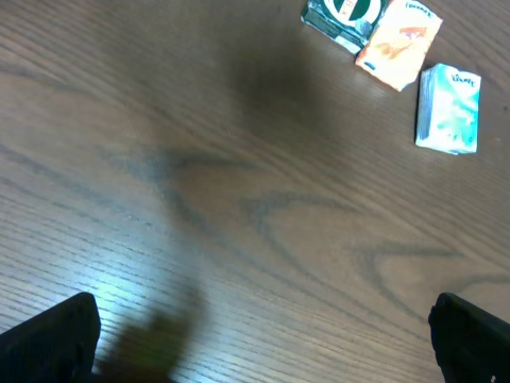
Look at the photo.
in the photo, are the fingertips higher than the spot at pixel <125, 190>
No.

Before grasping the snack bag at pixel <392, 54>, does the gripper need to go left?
No

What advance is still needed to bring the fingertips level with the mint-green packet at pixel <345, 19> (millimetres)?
The mint-green packet at pixel <345, 19> is 254 mm ahead.

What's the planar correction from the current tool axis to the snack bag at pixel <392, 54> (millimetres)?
In the tool frame, pointing the fingers straight at the snack bag at pixel <392, 54> calls for a shift of 115 mm right and 48 mm up.

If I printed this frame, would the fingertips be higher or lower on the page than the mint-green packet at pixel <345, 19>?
The fingertips are lower in the frame.

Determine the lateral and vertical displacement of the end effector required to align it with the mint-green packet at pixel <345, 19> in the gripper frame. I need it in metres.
The in-plane displacement from the gripper axis to the mint-green packet at pixel <345, 19> amounts to 0.072 m right and 0.076 m up.

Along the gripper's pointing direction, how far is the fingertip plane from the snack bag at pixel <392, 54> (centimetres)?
The snack bag at pixel <392, 54> is 25.3 cm ahead.

